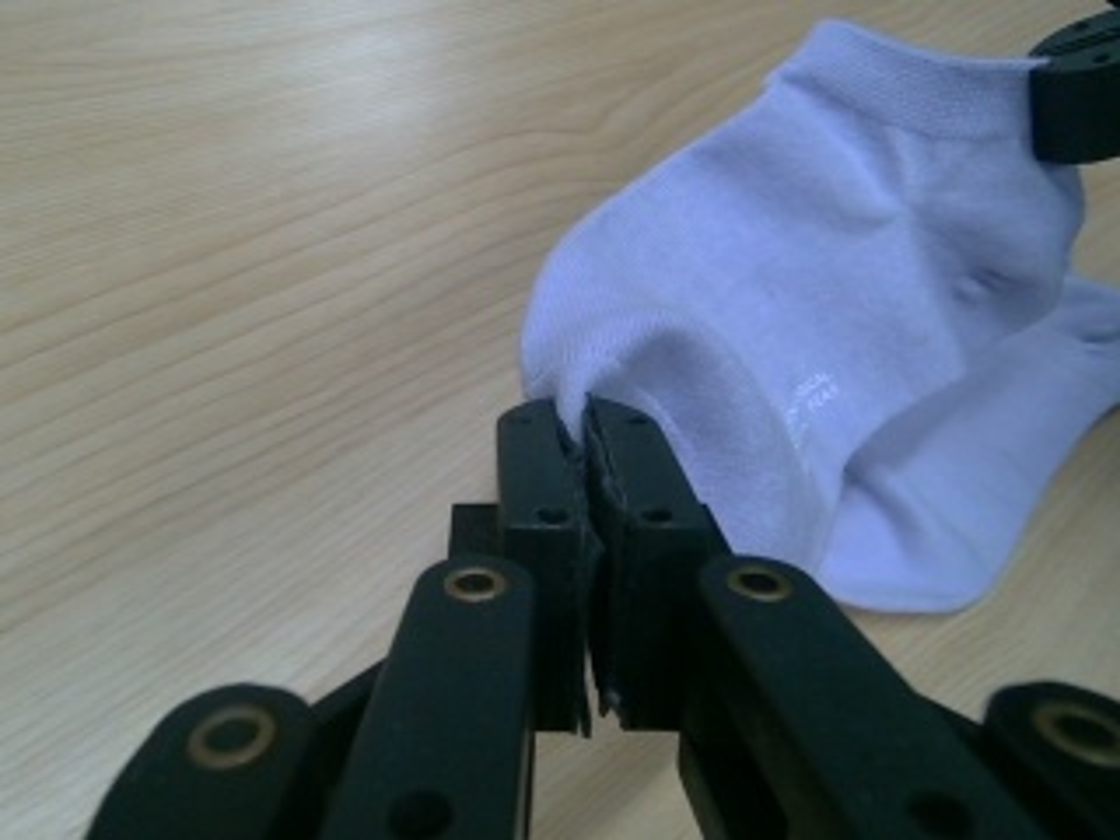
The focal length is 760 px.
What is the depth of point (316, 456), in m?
0.192
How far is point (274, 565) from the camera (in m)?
0.177
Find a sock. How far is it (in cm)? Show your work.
Position in the image: (785, 288)
Opposite edges: (694, 148), (951, 380)
Apparent size = √((951 - 694)² + (380 - 148)²) = 346 px
Actual size ≈ 7.8 cm
Distance from the camera = focal length · actual size / apparent size = 760 · 7.8 / 346 = 17.1 cm
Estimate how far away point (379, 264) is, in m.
0.228
